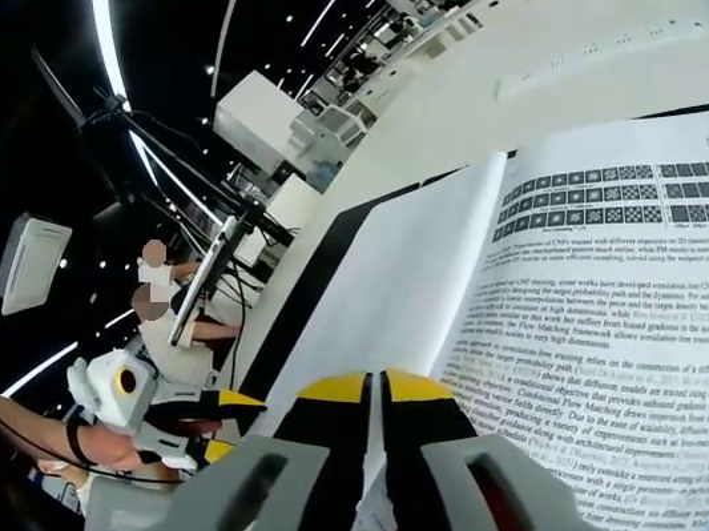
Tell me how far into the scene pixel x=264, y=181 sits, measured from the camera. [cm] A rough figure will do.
Approximately 462 cm.
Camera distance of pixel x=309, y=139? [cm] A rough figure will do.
The camera is 358 cm from pixel x=309, y=139.
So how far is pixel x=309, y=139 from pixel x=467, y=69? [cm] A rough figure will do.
Looks like 360 cm.
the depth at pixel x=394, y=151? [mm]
Roughly 393 mm.
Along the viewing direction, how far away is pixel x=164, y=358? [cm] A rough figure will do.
Somewhere near 122 cm.
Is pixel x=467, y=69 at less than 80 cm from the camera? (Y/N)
Y.
